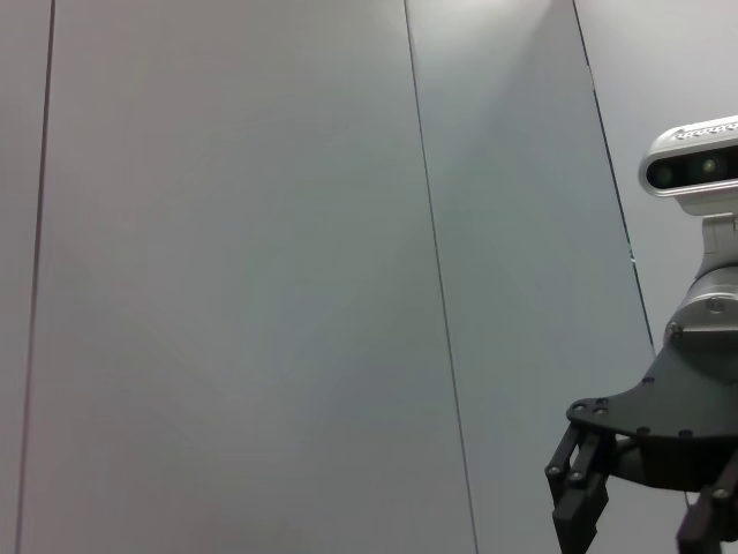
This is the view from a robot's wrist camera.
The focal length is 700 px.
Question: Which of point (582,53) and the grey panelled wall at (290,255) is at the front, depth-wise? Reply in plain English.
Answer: The grey panelled wall at (290,255) is in front.

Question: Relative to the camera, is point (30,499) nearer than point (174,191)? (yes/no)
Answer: yes

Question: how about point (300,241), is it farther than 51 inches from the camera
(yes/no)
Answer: no

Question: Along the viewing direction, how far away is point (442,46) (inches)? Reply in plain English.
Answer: It's about 32.8 inches away.

